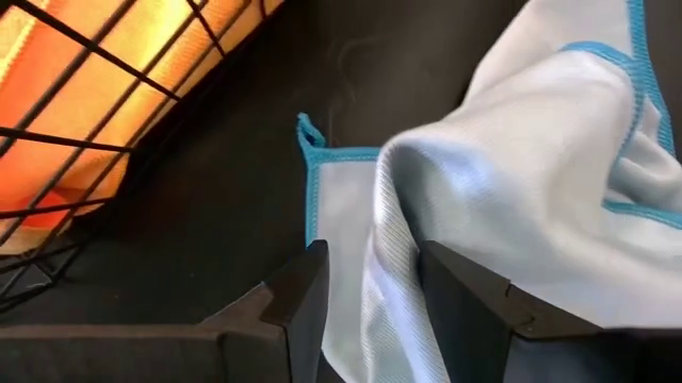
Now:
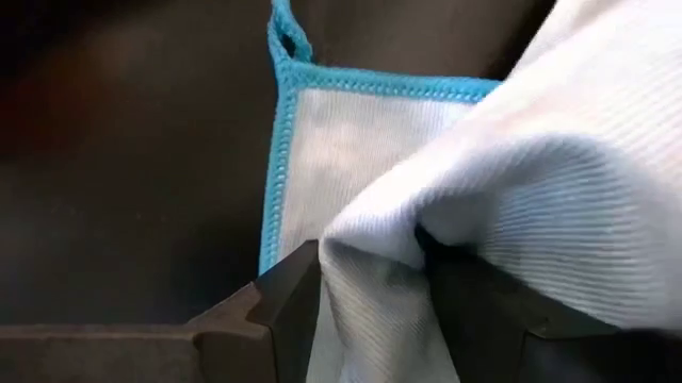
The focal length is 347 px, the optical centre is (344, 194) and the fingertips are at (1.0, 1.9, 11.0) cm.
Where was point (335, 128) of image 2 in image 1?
[345, 185]
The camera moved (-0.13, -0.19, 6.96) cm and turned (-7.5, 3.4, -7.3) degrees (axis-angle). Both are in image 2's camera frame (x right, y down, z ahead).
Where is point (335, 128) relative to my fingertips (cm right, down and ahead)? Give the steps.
In image 1: (345, 185)
Lens distortion: small, but the shift is too small to rely on once the turn is undone
Depth by eye ~ 10.8 cm
Right of the camera = (x - centre x) * depth / focal length = (335 - 344) * 10.8 / 347 = -0.3 cm
Down from the camera = (y - centre y) * depth / focal length = (128 - 194) * 10.8 / 347 = -2.1 cm
From the fingertips = (right, down, depth) - fingertips = (-0.3, -2.1, 10.8) - (1.0, 1.9, 11.0) = (-1.3, -4.0, -0.2) cm
Would the fingertips close on that exact spot? no
